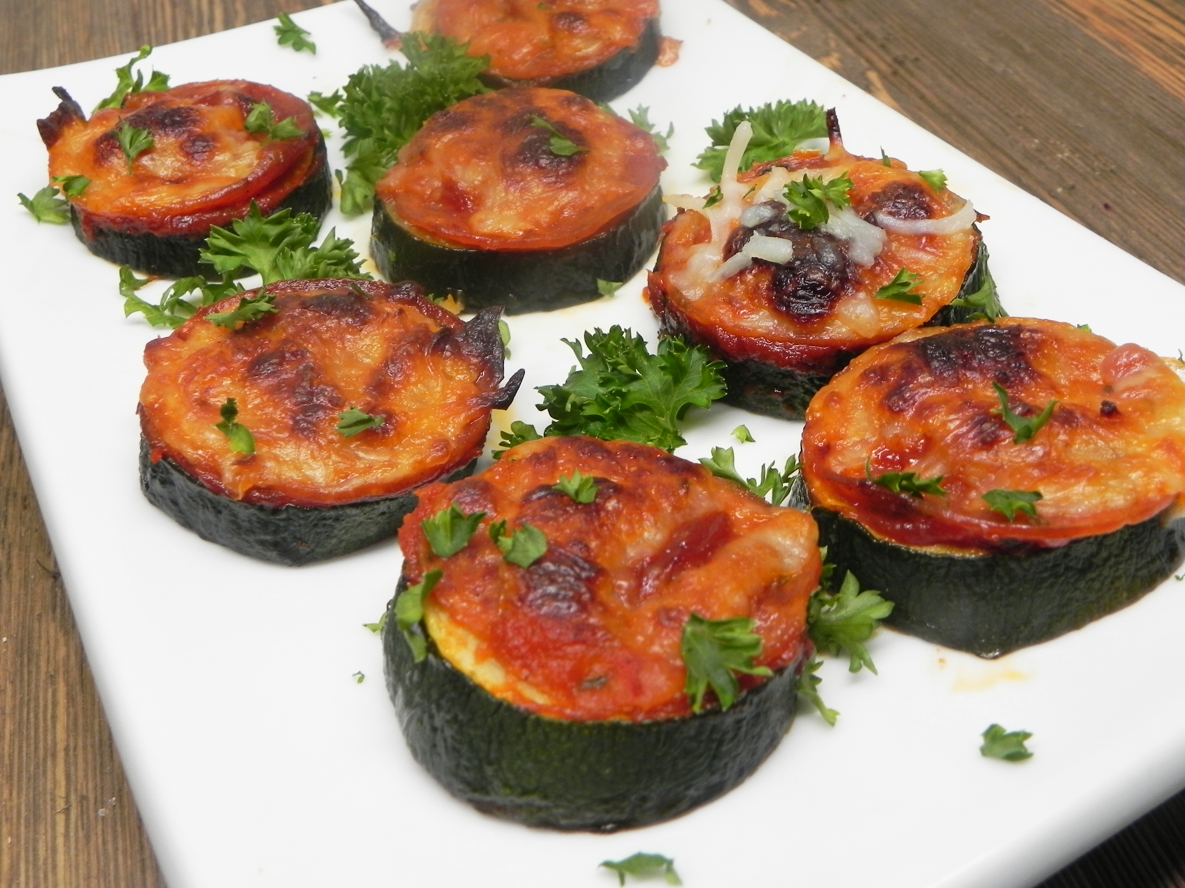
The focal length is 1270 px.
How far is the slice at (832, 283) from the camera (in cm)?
23.6
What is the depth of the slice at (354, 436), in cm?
20.6
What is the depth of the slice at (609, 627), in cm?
16.7
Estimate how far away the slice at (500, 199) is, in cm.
25.7
